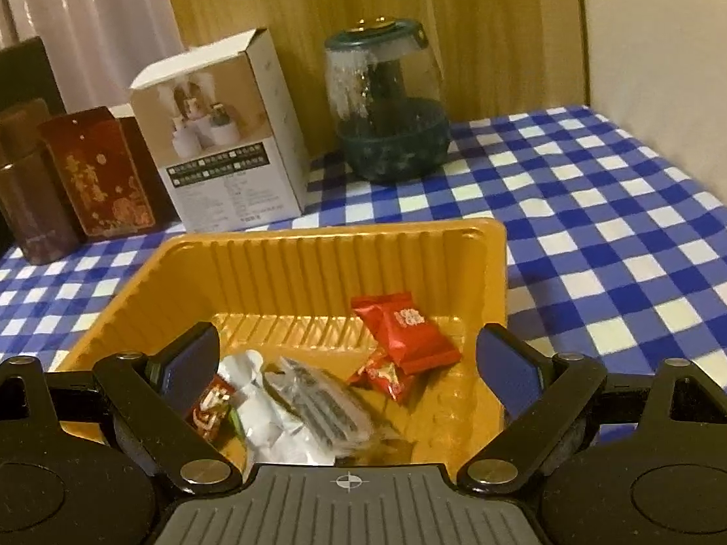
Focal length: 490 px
For the red box @ <101, 170> to end up at the blue checked cloth @ <644, 252>, does it shift right or left?
Options: left | right
right
quick one: does the brown tin @ <23, 186> move right or left to get to the red packet?
Options: left | right
right
The green-based jar stays put; if you carried the brown tin @ <23, 186> there, would you move it right or left across the image?
Options: left | right
right
The brown tin @ <23, 186> is fixed in place; which horizontal direction should the orange tray @ <311, 265> be shifted to reach it?
Options: right | left
left
With the smaller red candy as the destination, does the red box @ <101, 170> travel closer to the camera or farther from the camera?
Options: farther | closer
closer
Is the white box @ <226, 140> sitting left or right of the blue checked cloth @ <644, 252> in the photo?
Options: left | right
left
Judging by depth from the camera, is the white wrapper farther or closer than the white box @ <226, 140>?
Options: closer | farther
closer
Would the green-based jar be narrow enough to fit between fingers spread 6 cm apart?
Options: No | Yes
No
